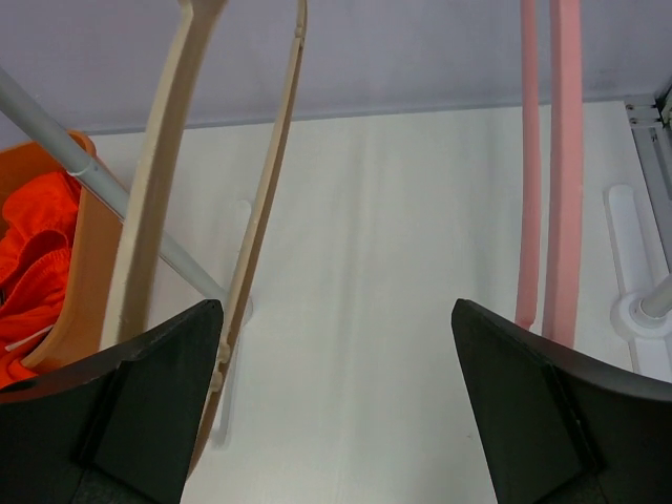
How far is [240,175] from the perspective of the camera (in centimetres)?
72.9

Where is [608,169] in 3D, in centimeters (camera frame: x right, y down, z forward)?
(38.7, -12.6, 58.8)

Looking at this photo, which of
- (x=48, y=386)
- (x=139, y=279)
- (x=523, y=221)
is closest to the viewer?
(x=48, y=386)

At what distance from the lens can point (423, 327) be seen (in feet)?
1.75

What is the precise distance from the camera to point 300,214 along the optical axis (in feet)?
2.17

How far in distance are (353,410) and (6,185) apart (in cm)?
66.1

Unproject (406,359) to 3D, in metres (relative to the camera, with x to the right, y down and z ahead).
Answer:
(0.084, 0.130, 0.518)

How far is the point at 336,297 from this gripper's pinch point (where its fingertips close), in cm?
43.1

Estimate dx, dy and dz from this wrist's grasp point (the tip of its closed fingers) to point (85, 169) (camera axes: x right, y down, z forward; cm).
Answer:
(-19.8, -8.7, 17.0)

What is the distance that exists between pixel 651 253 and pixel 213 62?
71.8 centimetres

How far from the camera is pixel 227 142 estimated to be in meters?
0.78

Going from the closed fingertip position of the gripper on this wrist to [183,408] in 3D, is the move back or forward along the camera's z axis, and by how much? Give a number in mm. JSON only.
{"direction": "back", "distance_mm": 35}

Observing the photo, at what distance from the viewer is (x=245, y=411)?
52.7 cm

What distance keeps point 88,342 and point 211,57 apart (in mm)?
493

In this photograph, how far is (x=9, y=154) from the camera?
630mm

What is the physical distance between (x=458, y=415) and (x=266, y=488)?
241 mm

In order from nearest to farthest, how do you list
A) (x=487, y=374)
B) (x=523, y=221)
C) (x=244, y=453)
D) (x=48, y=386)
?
(x=48, y=386) < (x=487, y=374) < (x=244, y=453) < (x=523, y=221)

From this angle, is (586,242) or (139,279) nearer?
(139,279)

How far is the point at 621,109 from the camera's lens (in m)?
0.63

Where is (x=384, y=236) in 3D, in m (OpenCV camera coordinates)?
(0.066, -0.029, 0.610)

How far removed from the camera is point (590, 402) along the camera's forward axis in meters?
0.07

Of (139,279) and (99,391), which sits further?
(139,279)

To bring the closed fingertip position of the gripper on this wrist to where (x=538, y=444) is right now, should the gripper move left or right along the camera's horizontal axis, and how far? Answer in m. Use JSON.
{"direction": "right", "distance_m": 0.044}

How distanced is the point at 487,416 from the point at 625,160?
2.059 ft

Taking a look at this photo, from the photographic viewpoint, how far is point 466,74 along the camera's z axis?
2.165ft

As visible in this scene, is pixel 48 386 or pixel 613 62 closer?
pixel 48 386

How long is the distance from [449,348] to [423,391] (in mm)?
63
